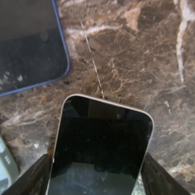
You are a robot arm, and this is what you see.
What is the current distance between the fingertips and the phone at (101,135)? Around 24 millimeters to the phone at (101,135).
